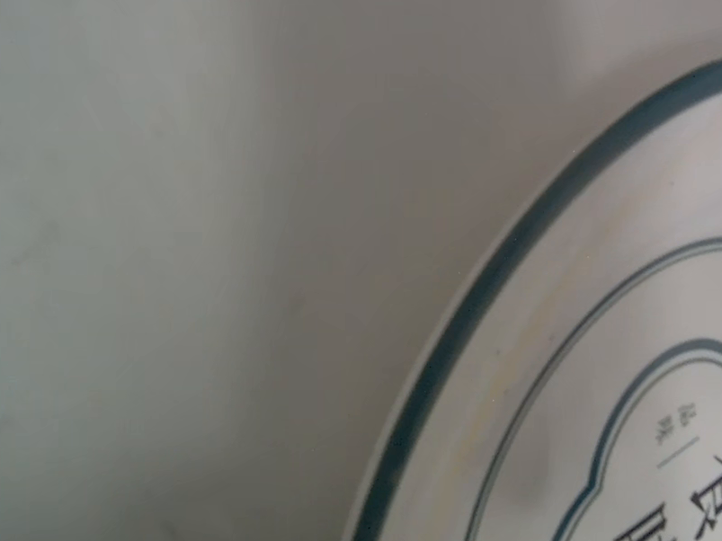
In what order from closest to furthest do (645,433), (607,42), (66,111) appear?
(66,111)
(607,42)
(645,433)

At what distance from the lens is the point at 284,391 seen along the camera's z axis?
89 millimetres

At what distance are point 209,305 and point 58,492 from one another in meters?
0.027

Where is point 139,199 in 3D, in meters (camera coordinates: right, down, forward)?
(-0.025, -0.008, 0.076)

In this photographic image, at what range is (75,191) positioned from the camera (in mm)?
73

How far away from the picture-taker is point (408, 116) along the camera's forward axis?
87mm

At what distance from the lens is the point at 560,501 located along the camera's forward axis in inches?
4.41

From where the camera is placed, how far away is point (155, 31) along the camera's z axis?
7.3 centimetres

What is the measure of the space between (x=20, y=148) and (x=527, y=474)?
3.51 inches

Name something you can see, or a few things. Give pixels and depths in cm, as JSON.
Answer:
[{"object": "white thin-rimmed plate", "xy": [718, 306], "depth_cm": 11.6}]

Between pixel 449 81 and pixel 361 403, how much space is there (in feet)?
0.156

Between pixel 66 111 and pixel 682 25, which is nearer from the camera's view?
pixel 66 111

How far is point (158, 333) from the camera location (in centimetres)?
8.0

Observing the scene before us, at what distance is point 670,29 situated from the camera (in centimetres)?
10.0

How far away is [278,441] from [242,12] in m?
0.054

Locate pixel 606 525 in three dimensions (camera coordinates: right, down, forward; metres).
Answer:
(0.051, 0.049, 0.119)

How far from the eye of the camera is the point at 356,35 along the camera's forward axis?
0.268 feet
